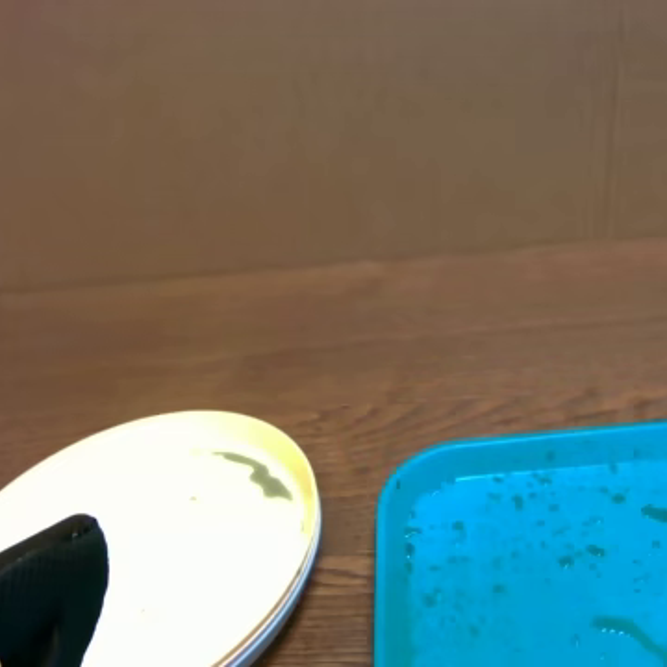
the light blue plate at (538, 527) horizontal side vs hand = right
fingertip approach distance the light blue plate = 0.157 m
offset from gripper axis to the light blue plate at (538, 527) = right: 0.070 m; down: 0.146 m
